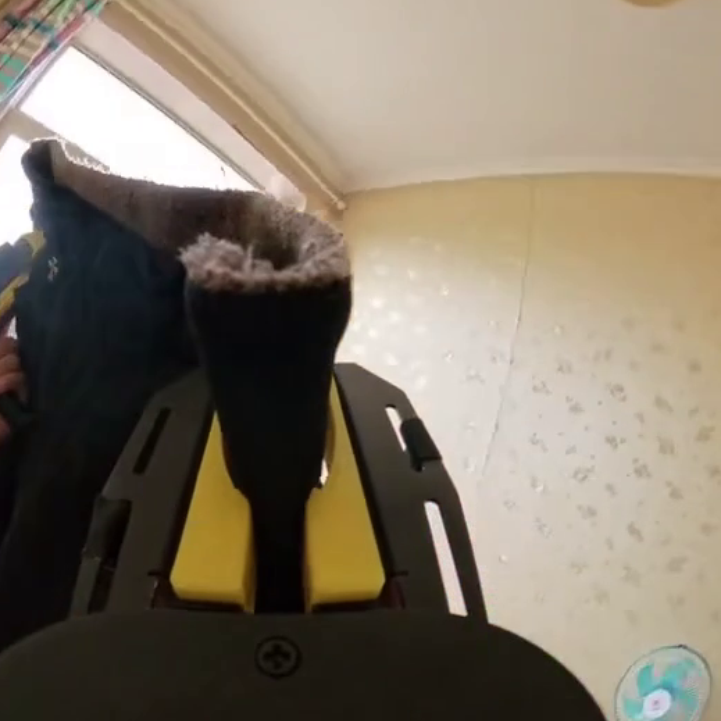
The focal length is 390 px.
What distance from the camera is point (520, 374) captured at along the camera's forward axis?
1.970 meters

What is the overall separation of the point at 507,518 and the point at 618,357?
94.3 cm

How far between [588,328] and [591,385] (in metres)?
0.298

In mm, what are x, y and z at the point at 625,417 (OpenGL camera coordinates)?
(1270, -258, -1649)

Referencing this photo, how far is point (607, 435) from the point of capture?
1665 mm

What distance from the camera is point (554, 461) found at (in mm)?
1738

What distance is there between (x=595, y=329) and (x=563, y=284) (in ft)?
1.036

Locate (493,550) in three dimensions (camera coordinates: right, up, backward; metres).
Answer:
(0.662, -0.882, -1.704)

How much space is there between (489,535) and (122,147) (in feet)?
9.332

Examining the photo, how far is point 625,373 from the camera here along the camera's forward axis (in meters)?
1.716

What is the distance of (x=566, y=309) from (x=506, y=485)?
0.952 metres

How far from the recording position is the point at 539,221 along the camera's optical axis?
2189mm

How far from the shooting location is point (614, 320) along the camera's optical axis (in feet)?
5.976

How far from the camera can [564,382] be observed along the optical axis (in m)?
1.850

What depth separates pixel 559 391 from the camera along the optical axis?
184.8cm

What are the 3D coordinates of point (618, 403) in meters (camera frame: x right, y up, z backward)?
(1.250, -0.198, -1.685)

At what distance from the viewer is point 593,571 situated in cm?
146.4
